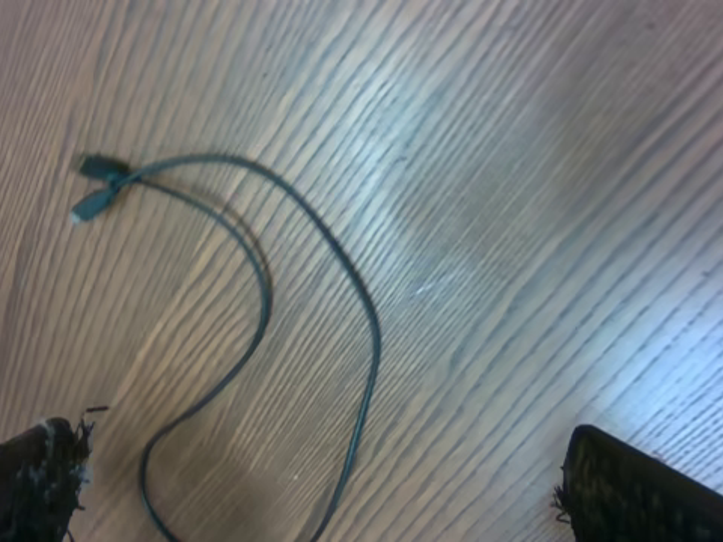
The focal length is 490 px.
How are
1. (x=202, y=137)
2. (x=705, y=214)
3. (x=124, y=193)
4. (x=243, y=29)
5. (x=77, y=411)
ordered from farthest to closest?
1. (x=77, y=411)
2. (x=124, y=193)
3. (x=202, y=137)
4. (x=243, y=29)
5. (x=705, y=214)

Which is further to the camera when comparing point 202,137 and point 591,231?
point 202,137

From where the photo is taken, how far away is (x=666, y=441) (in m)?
0.275

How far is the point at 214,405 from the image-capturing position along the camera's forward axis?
0.337 metres

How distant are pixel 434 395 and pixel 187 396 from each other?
0.173 metres

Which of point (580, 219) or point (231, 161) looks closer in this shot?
point (580, 219)

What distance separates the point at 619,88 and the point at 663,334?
0.127 metres

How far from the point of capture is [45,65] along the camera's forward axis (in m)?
0.299

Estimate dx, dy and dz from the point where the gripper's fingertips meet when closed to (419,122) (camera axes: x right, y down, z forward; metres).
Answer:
(0.037, -0.113, 0.166)

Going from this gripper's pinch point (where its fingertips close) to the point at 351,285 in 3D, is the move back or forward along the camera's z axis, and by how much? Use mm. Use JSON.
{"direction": "forward", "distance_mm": 197}

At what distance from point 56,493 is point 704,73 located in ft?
0.935

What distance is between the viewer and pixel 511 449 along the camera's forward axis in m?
0.296

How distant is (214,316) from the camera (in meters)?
0.318

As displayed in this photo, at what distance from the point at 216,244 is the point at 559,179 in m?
0.201

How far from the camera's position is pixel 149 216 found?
31.0cm

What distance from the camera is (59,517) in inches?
3.27

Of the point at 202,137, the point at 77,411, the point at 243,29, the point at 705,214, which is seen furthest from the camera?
the point at 77,411

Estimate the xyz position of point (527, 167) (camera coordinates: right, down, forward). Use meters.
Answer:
(0.085, -0.053, 0.255)

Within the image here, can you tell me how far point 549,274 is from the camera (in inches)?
10.47

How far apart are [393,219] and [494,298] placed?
7.1 cm

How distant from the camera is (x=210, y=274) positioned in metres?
0.311

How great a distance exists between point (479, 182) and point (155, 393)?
0.869 feet

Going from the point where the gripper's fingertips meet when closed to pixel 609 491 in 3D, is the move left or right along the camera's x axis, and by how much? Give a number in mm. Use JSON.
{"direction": "right", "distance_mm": 48}

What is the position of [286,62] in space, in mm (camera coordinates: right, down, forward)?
(-41, -115, 267)

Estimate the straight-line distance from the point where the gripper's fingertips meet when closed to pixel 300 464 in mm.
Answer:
260

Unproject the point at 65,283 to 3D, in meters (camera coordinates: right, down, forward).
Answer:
(-0.215, 0.009, 0.339)
